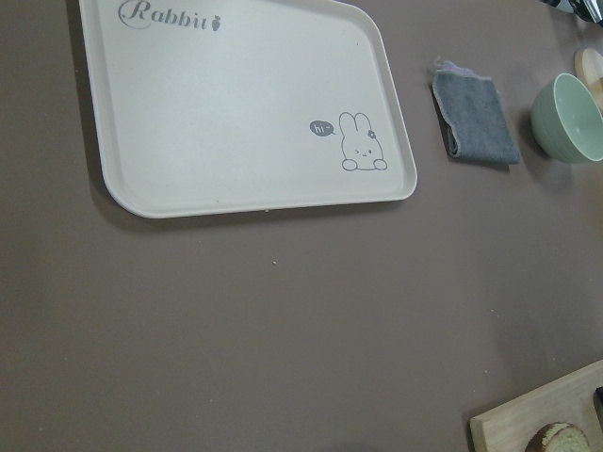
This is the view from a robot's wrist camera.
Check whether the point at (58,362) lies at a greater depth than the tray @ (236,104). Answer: No.
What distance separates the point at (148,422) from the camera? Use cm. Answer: Around 28.1 centimeters.
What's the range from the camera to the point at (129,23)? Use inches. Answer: Around 13.5 inches.
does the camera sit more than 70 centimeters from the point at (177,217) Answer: No.
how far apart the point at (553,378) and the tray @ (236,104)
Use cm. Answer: Around 47.9 centimeters.
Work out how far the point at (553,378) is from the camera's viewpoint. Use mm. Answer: Around 521 millimeters.
